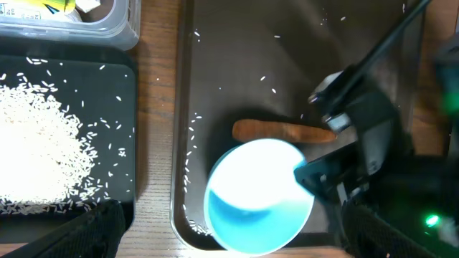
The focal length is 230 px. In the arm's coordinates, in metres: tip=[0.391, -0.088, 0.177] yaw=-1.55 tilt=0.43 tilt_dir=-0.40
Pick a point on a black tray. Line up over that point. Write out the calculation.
Black tray: pixel (233, 53)
Spot straight below the gripper: (201, 148)
Gap right in the image: about 0.036 m
Gap up in the image: about 0.109 m
Image right, in the arm's axes = (cos(yaw), sin(yaw)) = (cos(-1.55), sin(-1.55)) = (0.021, -1.000)
Image up, in the arm's axes = (-sin(yaw), cos(yaw)) = (1.000, 0.021)
Move = gap right * image right + gap up * image up = 0.036 * (0.021, -1.000) + 0.109 * (1.000, 0.021) = (0.110, -0.034) m
New position = tip + move = (0.391, -0.088) + (0.110, -0.034) = (0.501, -0.122) m
Length of the move = sqrt(0.110^2 + (-0.034)^2) = 0.115 m
Lined up to begin with (within 0.02 m)? 0.115 >= 0.02, so no
